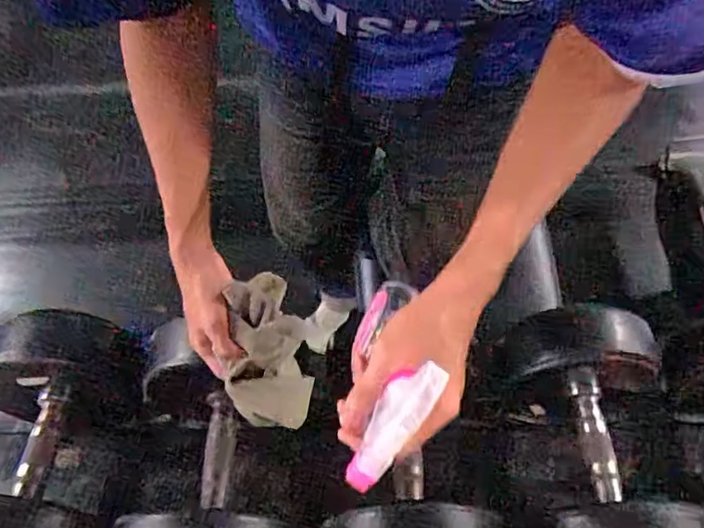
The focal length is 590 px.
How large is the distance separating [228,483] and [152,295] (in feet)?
0.977

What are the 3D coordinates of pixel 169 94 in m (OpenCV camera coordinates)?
(-0.165, -0.152, 0.527)

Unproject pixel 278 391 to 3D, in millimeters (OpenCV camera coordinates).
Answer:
(-73, 126, 578)

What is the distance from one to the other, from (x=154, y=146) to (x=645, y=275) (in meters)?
1.331

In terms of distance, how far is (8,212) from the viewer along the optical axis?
1717 millimetres

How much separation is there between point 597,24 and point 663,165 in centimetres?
130.7

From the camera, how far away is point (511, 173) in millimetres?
423

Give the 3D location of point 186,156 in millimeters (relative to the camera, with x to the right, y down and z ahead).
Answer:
(-155, -101, 547)

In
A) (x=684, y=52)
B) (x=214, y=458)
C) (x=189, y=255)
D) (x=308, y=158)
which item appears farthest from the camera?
(x=308, y=158)

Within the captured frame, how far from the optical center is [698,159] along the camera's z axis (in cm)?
149.4

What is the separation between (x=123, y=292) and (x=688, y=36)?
694 millimetres

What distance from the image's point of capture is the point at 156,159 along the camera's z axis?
0.537 metres

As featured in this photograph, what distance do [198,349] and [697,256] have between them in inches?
51.35

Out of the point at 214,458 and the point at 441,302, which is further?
the point at 214,458

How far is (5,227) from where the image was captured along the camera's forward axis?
1711 mm

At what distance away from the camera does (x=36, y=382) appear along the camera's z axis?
2.194 feet

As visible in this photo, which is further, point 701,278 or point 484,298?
point 701,278

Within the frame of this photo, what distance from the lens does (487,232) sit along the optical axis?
1.353 feet

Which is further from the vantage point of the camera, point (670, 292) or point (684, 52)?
point (670, 292)

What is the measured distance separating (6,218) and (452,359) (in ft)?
5.639

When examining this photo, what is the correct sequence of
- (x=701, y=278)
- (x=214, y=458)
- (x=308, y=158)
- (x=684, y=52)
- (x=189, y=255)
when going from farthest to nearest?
(x=701, y=278), (x=308, y=158), (x=214, y=458), (x=189, y=255), (x=684, y=52)

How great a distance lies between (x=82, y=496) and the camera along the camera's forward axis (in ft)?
2.241

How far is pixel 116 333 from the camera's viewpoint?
2.546 ft
